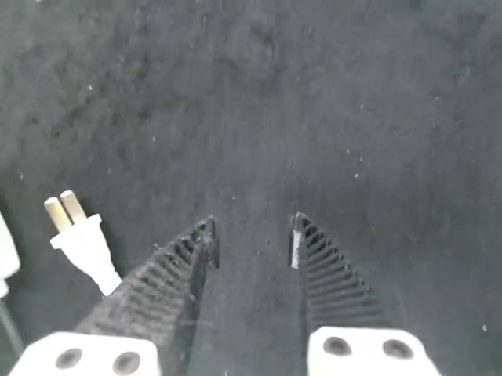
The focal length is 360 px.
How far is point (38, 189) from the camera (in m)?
0.169
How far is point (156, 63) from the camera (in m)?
0.167
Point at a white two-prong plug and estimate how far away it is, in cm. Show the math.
Location: (81, 239)
Endpoints: (45, 202), (114, 266)
Span in the image = sqrt((114 - 45)^2 + (266 - 202)^2) = 94 px
True span ≈ 4.2 cm
Depth = focal length * true span / span in the image = 360 * 4.2 / 94 = 16.1 cm
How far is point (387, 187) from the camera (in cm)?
16.7
